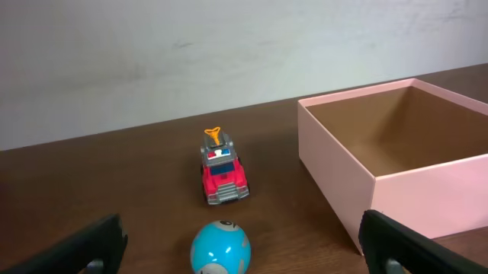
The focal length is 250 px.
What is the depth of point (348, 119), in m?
0.387
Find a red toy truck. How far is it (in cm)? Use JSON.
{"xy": [222, 176], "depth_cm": 33.3}
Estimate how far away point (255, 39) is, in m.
0.564
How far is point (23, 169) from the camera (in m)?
0.512
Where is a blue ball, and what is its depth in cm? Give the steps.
Pixel: (219, 249)
Endpoints: (191, 246), (250, 246)
Span in pixels = 250 - 191 = 59 px
Actual span ≈ 5.7 cm
Depth = focal length × actual span / span in pixels = 250 × 5.7 / 59 = 24.2 cm
